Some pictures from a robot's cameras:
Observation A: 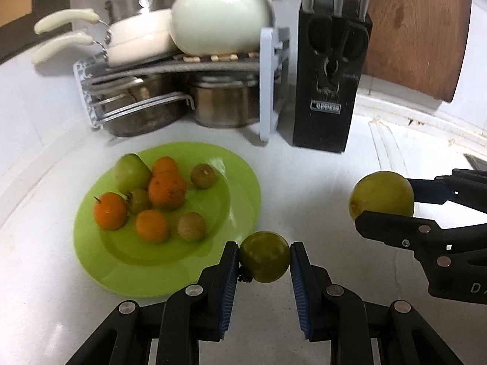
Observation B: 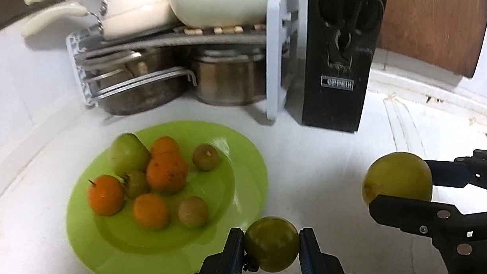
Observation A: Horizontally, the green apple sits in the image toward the left.
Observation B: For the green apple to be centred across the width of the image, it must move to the right.
